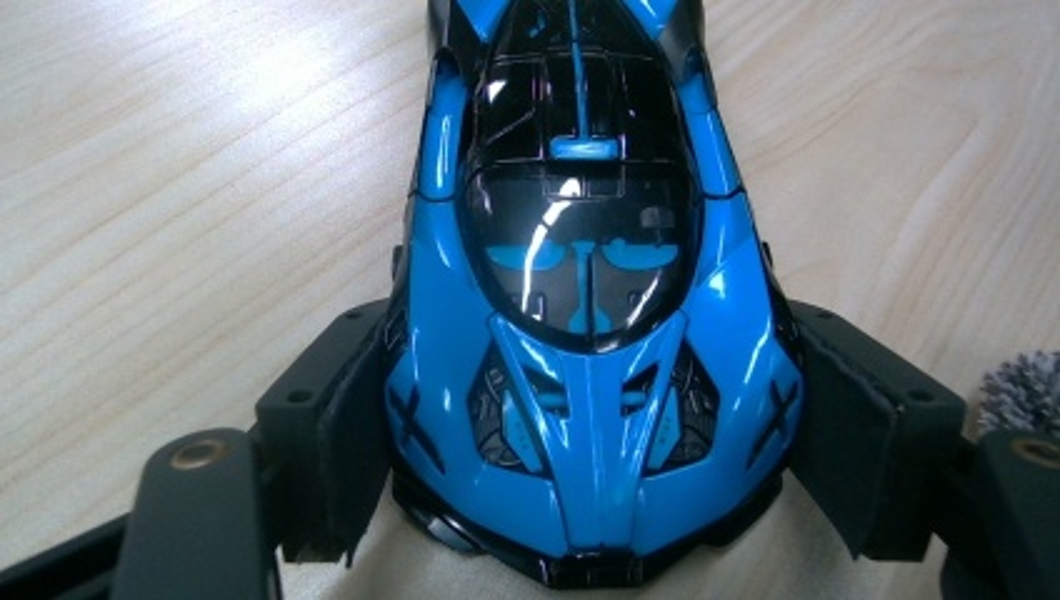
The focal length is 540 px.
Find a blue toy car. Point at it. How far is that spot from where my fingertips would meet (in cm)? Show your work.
Where the fingertips would meet: pixel (576, 336), depth ~ 11.4 cm
Blue toy car: pixel (593, 373), depth ~ 7.7 cm
Forward = object depth - fingertip depth = 7.7 - 11.4 = -3.7 cm
Right of the fingertips ~ -0.1 cm
Down from the fingertips ~ 0.3 cm
Distance = sqrt(forward**2 + right**2 + down**2) = sqrt((-3.7)**2 + (-0.1)**2 + 0.3**2) = 3.7 cm
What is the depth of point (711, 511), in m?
0.074
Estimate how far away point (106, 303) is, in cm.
11.8
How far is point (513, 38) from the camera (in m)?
0.099
